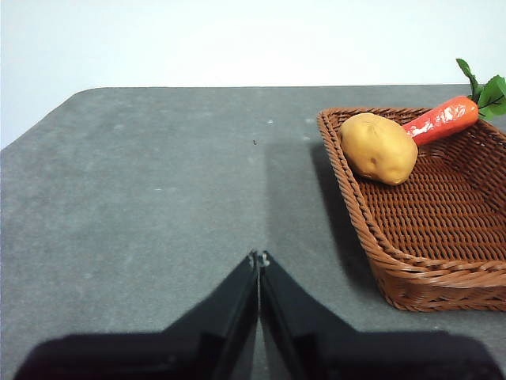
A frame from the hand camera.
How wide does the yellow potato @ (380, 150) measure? Around 7.9cm
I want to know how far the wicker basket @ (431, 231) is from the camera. Around 32.3cm
